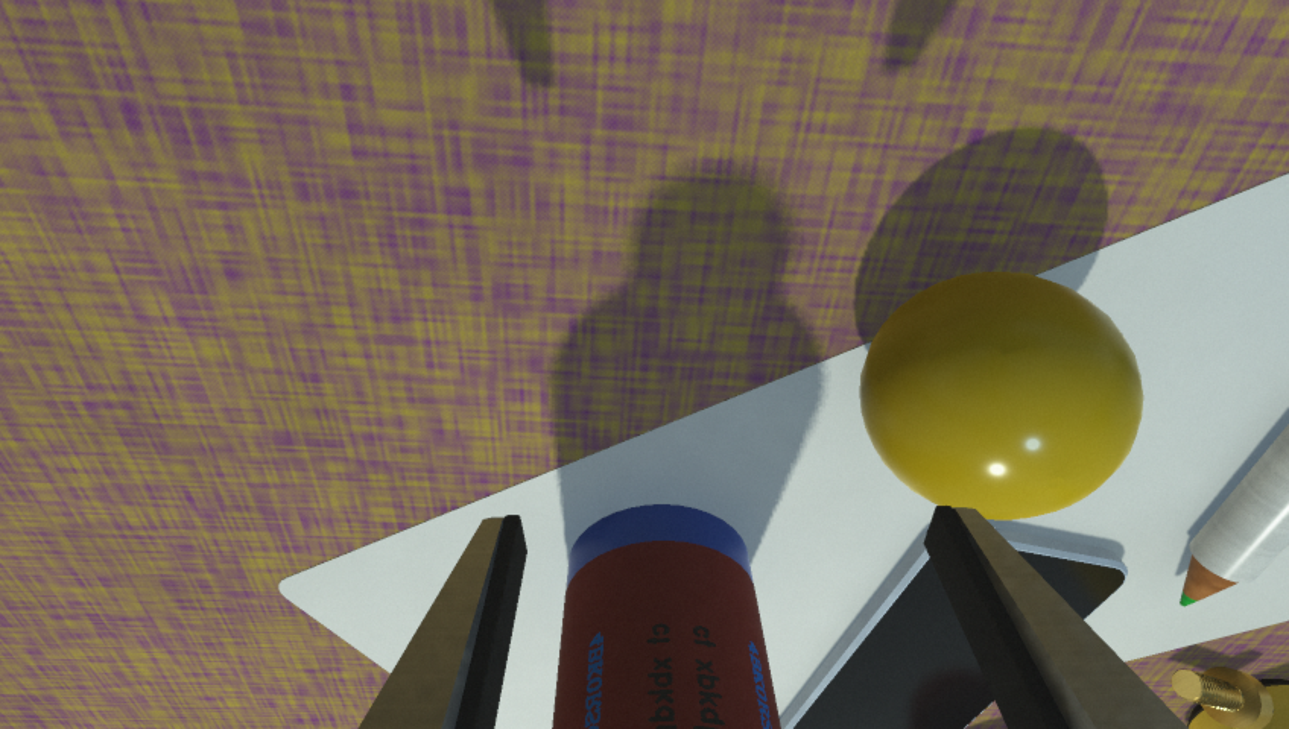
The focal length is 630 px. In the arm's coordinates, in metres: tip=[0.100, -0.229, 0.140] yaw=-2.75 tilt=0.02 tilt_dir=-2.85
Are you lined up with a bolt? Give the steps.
Bolt: pixel (1227, 696)
Where the gripper would land: (687, 286)
Error right in the picture ≈ 0.217 m
Error up in the picture ≈ -0.186 m
Picture right, in the arm's axes = (cos(yaw), sin(yaw)) = (cos(-2.75), sin(-2.75)) = (-0.924, -0.382)
Picture up, in the arm's axes = (-sin(yaw), cos(yaw)) = (0.382, -0.924)
Move = error right × picture right + error up × picture up = 0.217 × (-0.924, -0.382) + (-0.186) × (0.382, -0.924) = (-0.272, 0.089) m
Target = tip + move = (0.100, -0.229) + (-0.272, 0.089) = (-0.172, -0.140) m
Distance to move = √((-0.272)² + 0.089²) = 0.286 m
Lined up (within 0.02 m)? 0.286 ≥ 0.02, so no
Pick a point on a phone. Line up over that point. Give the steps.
Phone: pixel (927, 647)
Where the gripper would land: (687, 286)
Error right in the picture ≈ 0.092 m
Error up in the picture ≈ -0.155 m
Picture right, in the arm's axes = (cos(yaw), sin(yaw)) = (cos(-2.75), sin(-2.75)) = (-0.924, -0.382)
Picture up, in the arm's axes = (-sin(yaw), cos(yaw)) = (0.382, -0.924)
Move = error right × picture right + error up × picture up = 0.092 × (-0.924, -0.382) + (-0.155) × (0.382, -0.924) = (-0.144, 0.108) m
Target = tip + move = (0.100, -0.229) + (-0.144, 0.108) = (-0.044, -0.121) m
Distance to move = √((-0.144)² + 0.108²) = 0.180 m
Lined up before moving (within 0.02 m)? 0.180 ≥ 0.02, so no
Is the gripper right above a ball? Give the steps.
Ball: pixel (1000, 395)
Where the gripper would land: (687, 286)
Error right in the picture ≈ 0.056 m
Error up in the picture ≈ 0.000 m
Picture right, in the arm's axes = (cos(yaw), sin(yaw)) = (cos(-2.75), sin(-2.75)) = (-0.924, -0.382)
Picture up, in the arm's axes = (-sin(yaw), cos(yaw)) = (0.382, -0.924)
Move = error right × picture right + error up × picture up = 0.056 × (-0.924, -0.382) + 0.000 × (0.382, -0.924) = (-0.052, -0.021) m
Target = tip + move = (0.100, -0.229) + (-0.052, -0.021) = (0.048, -0.250) m
Distance to move = √((-0.052)² + (-0.021)²) = 0.056 m
Lined up (within 0.02 m)? 0.056 ≥ 0.02, so no
